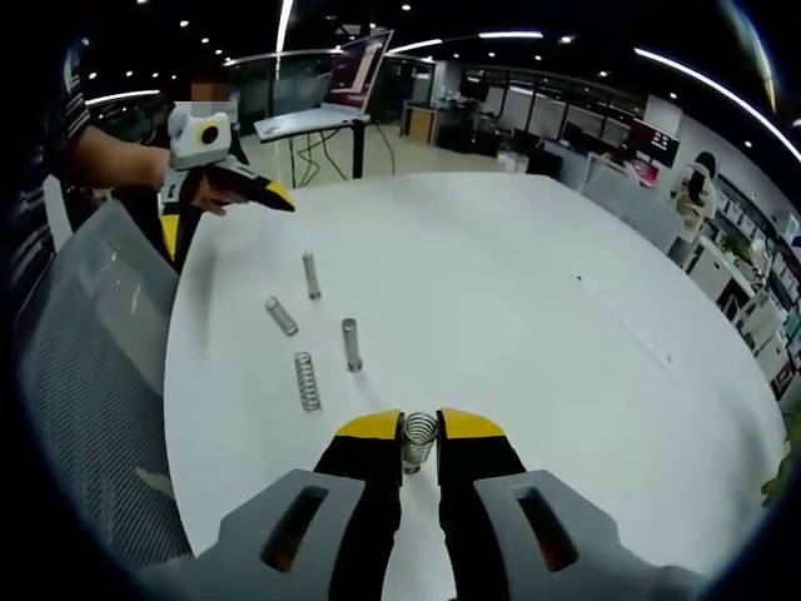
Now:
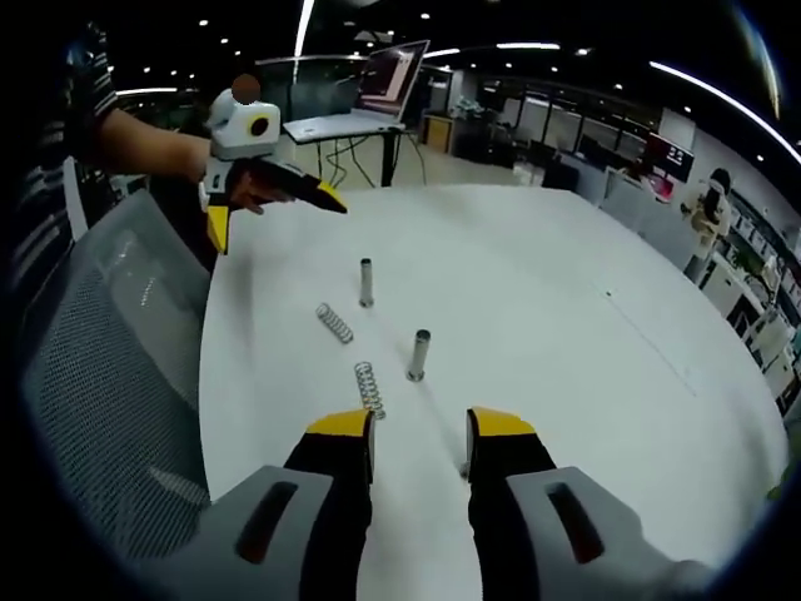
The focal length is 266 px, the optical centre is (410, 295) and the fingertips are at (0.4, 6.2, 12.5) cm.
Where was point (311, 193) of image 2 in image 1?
[261, 194]
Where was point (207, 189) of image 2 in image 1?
[163, 199]
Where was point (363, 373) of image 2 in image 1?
[302, 363]
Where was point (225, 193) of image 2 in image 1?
[180, 201]
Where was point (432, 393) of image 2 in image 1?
[371, 384]
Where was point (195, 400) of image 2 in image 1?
[163, 394]
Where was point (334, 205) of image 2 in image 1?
[284, 205]
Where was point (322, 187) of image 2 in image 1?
[271, 187]
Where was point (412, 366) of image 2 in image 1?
[348, 356]
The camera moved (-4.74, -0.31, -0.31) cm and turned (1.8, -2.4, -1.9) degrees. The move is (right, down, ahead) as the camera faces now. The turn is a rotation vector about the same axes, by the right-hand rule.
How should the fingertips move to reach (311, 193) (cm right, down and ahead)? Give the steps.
Same point in image 1: (261, 194)
Lens distortion: too large to triangulate
Estimated depth ~ 27.3 cm
Right of the camera ~ -11.4 cm
Down from the camera ~ -11.7 cm
From the fingertips = (right, down, depth) - fingertips = (-11.4, -11.7, 27.3) - (0.4, 6.2, 12.5) = (-11.8, -17.9, 14.8) cm
Is that point where the fingertips would close? no
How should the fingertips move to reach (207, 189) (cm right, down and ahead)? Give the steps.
Same point in image 1: (163, 199)
Lens distortion: too large to triangulate
Estimated depth ~ 18.2 cm
Right of the camera ~ -19.4 cm
Down from the camera ~ -10.1 cm
From the fingertips = (right, down, depth) - fingertips = (-19.4, -10.1, 18.2) - (0.4, 6.2, 12.5) = (-19.8, -16.3, 5.7) cm
Is that point where the fingertips would close? no
